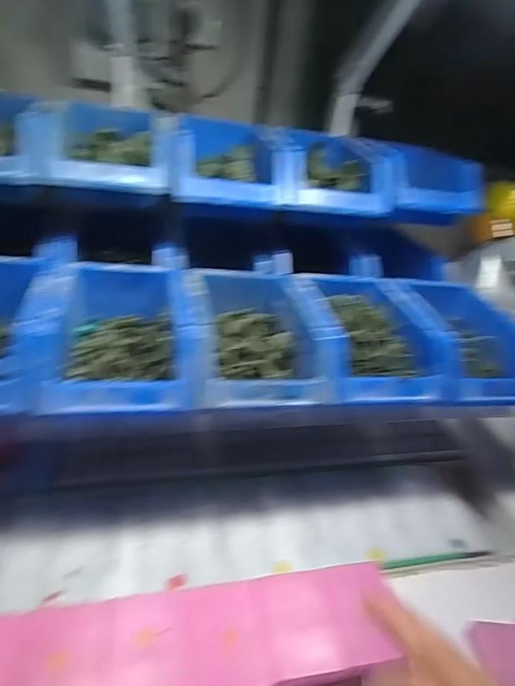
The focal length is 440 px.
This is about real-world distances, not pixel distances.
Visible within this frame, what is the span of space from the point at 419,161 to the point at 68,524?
55.4 cm

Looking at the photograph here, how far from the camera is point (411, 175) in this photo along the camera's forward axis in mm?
525

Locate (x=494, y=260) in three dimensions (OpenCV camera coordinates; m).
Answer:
(0.359, -0.125, 0.662)

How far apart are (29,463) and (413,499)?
1.347ft

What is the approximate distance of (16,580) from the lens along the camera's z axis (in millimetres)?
351

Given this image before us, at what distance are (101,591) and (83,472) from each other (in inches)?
5.27

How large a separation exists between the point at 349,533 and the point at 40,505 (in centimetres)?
29.9

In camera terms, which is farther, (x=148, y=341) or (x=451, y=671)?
(x=148, y=341)

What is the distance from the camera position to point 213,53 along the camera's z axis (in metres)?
0.772

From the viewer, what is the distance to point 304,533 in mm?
426

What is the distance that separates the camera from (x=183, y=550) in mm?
396

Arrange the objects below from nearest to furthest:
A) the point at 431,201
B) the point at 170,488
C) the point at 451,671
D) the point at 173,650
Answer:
the point at 451,671
the point at 173,650
the point at 170,488
the point at 431,201

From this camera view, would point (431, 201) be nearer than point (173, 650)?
No

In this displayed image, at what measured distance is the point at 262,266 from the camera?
56.3cm

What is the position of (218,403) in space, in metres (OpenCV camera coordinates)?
(-0.033, 0.051, 0.368)

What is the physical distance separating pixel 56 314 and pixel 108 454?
0.190 m

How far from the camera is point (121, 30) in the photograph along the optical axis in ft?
1.592

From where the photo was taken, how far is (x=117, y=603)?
33.5cm

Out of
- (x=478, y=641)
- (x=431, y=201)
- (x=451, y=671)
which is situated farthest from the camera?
(x=431, y=201)

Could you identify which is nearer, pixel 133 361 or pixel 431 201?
pixel 133 361

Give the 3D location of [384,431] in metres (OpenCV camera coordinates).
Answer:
(0.169, 0.117, 0.582)

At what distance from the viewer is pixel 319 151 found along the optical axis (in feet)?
1.973

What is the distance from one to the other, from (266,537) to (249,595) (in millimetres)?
69
